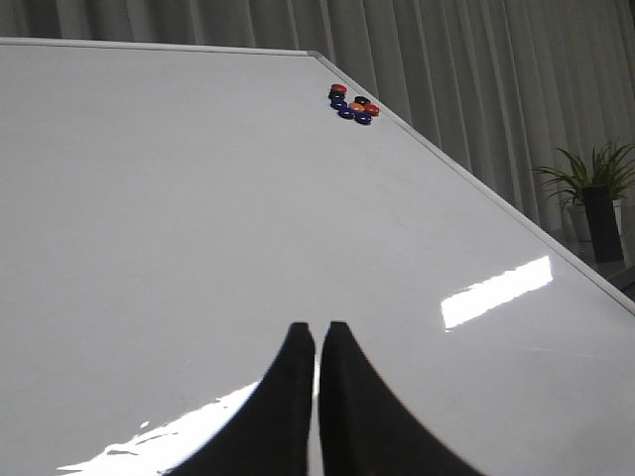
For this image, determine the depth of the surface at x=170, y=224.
48.9cm.
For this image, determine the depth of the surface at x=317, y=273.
49.4cm.
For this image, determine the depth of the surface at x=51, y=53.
69.9cm.
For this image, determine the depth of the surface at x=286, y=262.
49.2cm.
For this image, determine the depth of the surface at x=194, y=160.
59.1cm.
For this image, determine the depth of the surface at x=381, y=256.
54.5cm.
